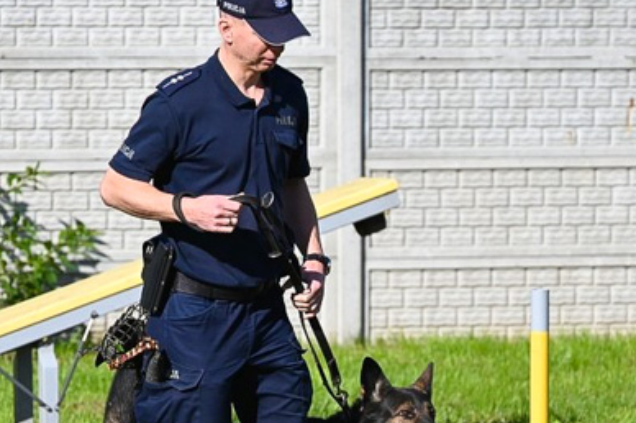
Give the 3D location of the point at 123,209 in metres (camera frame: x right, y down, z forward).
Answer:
(-0.59, -0.01, 10.57)

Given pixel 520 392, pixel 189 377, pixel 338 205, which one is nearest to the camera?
pixel 189 377

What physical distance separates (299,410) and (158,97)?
1.07m

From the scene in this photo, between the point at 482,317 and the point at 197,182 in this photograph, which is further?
the point at 482,317

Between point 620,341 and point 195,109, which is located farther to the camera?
point 620,341

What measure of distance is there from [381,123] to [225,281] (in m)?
15.2

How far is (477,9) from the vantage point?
84.8 feet

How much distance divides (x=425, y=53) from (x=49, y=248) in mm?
3193

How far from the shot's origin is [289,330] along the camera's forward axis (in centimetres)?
1091

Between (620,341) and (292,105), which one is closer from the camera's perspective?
(292,105)

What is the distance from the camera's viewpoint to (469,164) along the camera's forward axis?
26.0 metres

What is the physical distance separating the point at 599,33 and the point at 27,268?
4.63 metres

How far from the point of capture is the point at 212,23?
83.1 ft

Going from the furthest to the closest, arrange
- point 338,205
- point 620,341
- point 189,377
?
1. point 620,341
2. point 338,205
3. point 189,377

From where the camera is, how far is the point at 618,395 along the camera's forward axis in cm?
2111

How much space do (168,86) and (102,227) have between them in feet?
48.1

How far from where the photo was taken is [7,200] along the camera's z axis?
25.2 m

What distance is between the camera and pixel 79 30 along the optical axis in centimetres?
2516

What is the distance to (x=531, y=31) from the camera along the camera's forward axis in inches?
1023

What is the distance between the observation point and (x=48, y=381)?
17.8 metres

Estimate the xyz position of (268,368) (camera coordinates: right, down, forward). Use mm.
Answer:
(-156, 488, 10843)

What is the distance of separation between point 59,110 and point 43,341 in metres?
7.68

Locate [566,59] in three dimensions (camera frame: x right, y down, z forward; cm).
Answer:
(185, -113, 2602)
